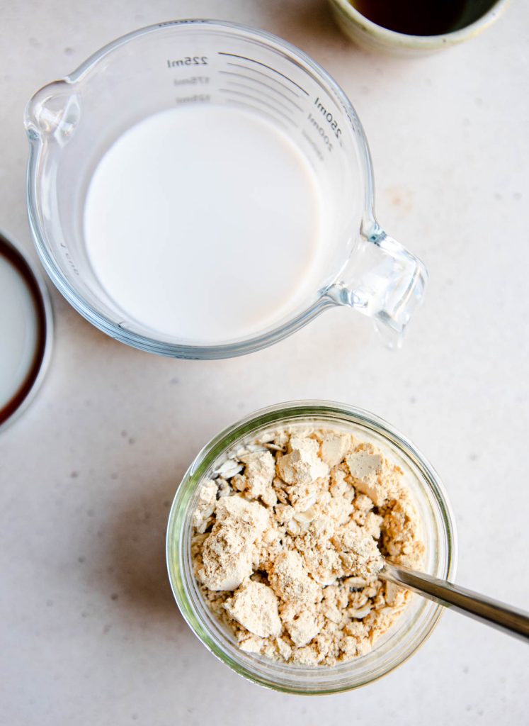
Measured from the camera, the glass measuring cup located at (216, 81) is 13.1 in away.
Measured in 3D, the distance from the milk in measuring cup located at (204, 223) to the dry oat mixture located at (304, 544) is 4.1 in.
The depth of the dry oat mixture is 11.9 in.
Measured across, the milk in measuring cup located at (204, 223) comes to 3.0 in.
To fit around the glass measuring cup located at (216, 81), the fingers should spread 4.1 in.
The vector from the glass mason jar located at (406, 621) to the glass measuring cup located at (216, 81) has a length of 7.1 in.
